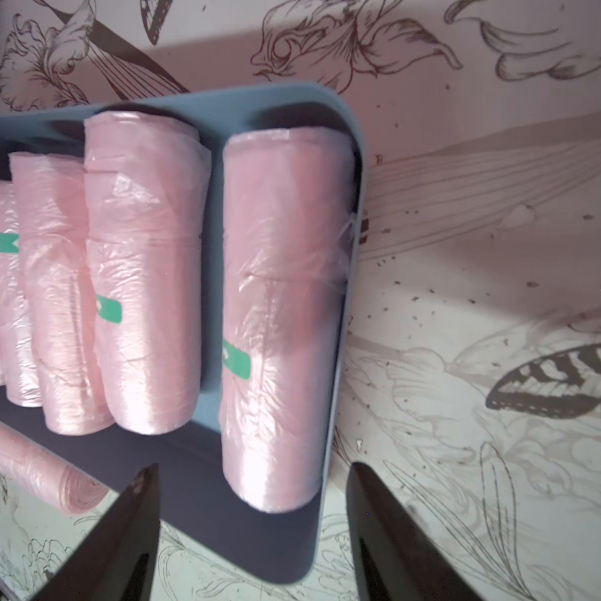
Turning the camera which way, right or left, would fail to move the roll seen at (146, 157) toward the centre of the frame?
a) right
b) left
a
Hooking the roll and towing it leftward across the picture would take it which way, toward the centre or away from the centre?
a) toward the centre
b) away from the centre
b
